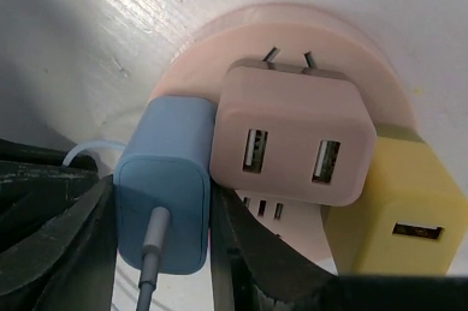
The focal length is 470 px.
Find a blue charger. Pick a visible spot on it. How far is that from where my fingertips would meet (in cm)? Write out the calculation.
Where the fingertips would meet: at (164, 187), depth ≈ 14.9 cm
Blue charger: at (163, 169), depth ≈ 13.0 cm
Ahead = object depth - fingertip depth = 13.0 - 14.9 = -1.9 cm
Right of the fingertips ≈ 0.0 cm
Down from the fingertips ≈ -0.7 cm
Distance = √(ahead² + right² + down²) = √((-1.9)² + 0.0² + (-0.7)²) = 2.0 cm
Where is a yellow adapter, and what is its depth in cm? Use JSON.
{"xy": [406, 227], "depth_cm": 13.0}
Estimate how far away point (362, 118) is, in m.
0.121
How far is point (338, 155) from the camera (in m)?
0.123
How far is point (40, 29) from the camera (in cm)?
20.2
